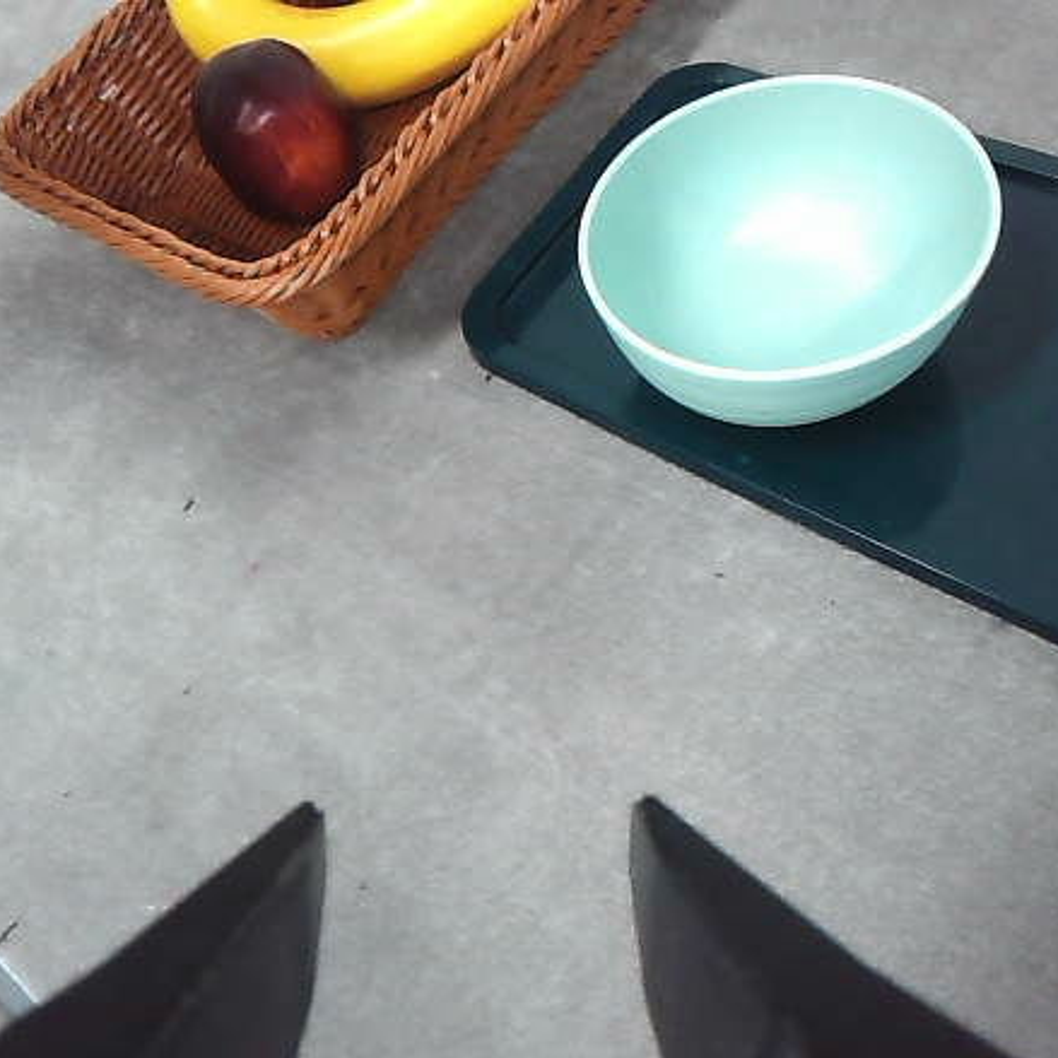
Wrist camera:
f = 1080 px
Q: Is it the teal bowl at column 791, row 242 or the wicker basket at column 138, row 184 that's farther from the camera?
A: The wicker basket
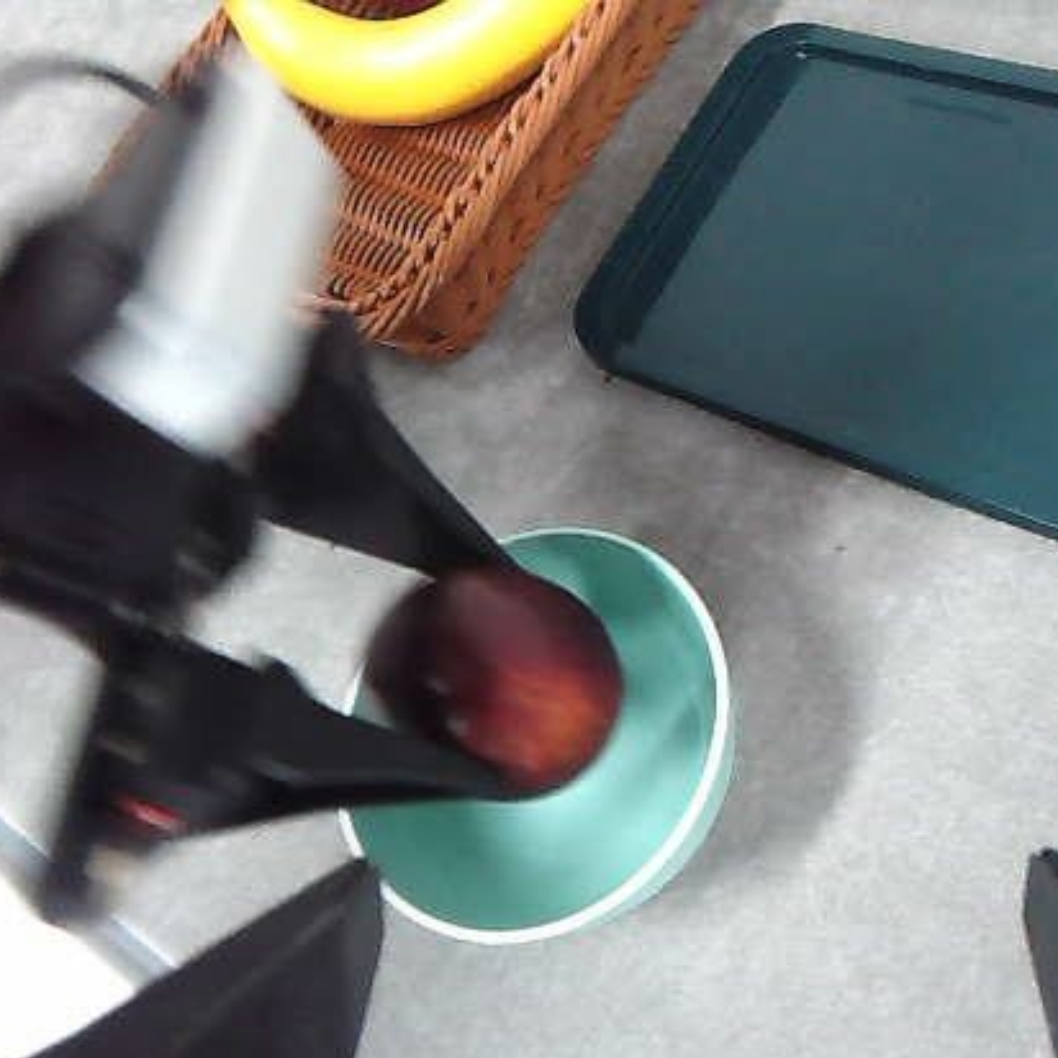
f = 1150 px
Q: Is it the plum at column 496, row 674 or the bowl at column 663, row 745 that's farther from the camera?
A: The bowl
